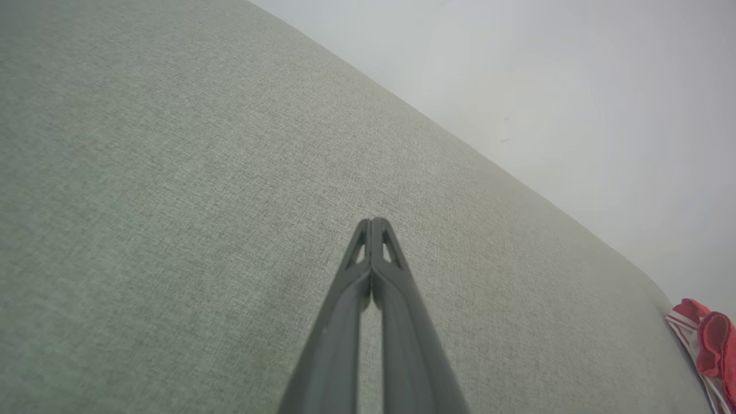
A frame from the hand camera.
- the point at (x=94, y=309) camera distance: 111 mm
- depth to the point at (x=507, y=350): 207 mm
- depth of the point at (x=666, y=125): 537 mm
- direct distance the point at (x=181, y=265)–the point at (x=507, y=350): 222 mm
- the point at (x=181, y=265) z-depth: 135 mm
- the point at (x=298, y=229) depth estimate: 175 mm
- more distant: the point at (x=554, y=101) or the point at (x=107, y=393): The point at (x=554, y=101)
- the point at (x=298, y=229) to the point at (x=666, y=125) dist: 768 mm
